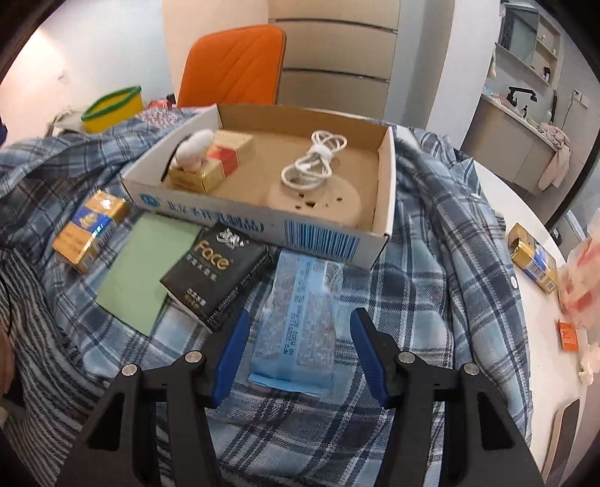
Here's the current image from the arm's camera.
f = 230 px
Input: how far away is the black Face tissue pack seen at x=219, y=268 from the camera in this shot
(a) 6.8 centimeters (b) 13.7 centimeters
Output: (b)
Input: distance from camera to the blue plaid shirt seen at x=443, y=232?
(a) 9.2 centimeters (b) 31.9 centimeters (c) 5.0 centimeters (d) 17.1 centimeters
Output: (d)
Input: I'd like the distance from the camera to the shallow cardboard box seen at x=386, y=195.
(a) 16.2 centimeters (b) 159.8 centimeters (c) 34.7 centimeters (d) 74.5 centimeters
Output: (a)
